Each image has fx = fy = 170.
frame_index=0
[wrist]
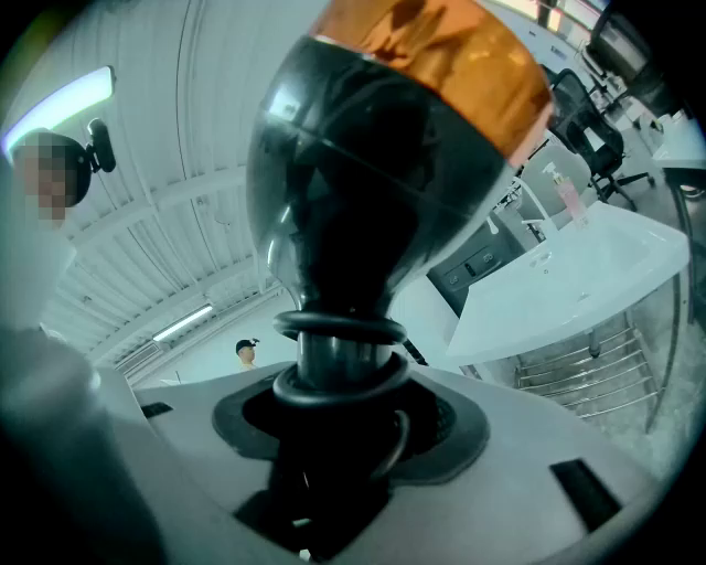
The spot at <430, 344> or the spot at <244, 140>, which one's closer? The spot at <430, 344>
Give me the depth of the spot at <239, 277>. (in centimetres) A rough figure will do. 267 cm
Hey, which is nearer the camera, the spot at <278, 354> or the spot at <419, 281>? The spot at <419, 281>
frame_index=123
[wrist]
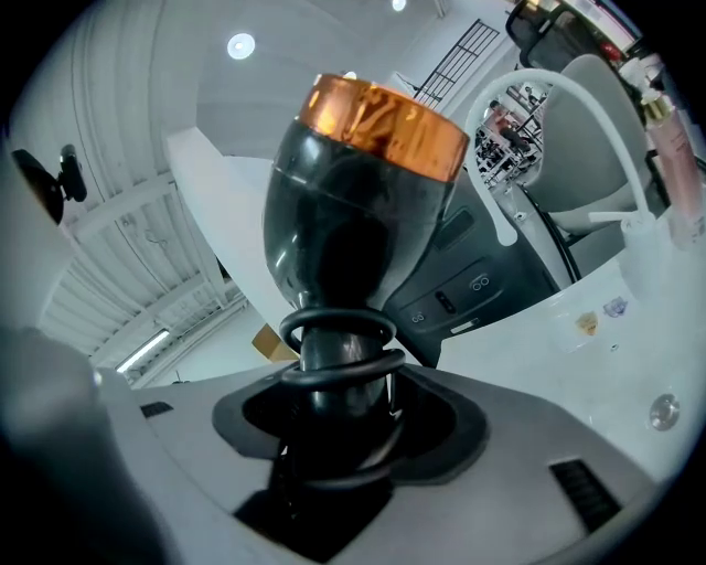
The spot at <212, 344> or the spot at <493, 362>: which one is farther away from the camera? The spot at <212, 344>
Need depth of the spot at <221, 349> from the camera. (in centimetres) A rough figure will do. 261 cm
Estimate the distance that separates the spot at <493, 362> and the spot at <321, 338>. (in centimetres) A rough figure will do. 38 cm
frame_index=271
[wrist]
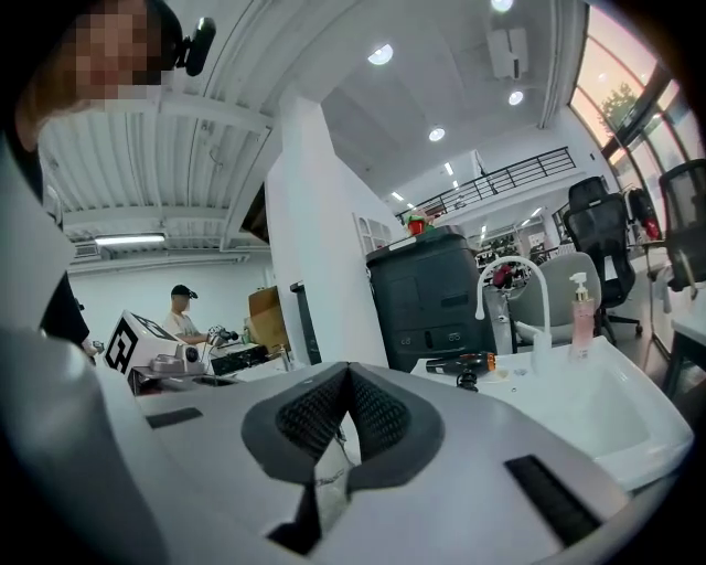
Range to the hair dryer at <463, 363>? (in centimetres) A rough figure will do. 47 cm
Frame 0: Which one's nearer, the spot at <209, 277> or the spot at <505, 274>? The spot at <505, 274>
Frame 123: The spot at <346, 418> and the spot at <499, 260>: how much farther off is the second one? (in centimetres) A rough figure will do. 28 cm
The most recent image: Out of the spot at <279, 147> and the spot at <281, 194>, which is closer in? The spot at <279, 147>
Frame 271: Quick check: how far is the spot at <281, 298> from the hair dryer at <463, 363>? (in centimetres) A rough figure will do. 132 cm
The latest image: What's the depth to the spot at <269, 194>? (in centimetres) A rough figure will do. 145 cm
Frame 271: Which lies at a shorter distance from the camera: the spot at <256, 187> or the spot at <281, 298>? The spot at <281, 298>
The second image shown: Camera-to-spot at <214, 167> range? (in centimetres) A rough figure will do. 58 cm
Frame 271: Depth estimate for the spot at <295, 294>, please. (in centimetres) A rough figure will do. 141 cm
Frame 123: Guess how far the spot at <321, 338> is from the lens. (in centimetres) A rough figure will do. 9 cm
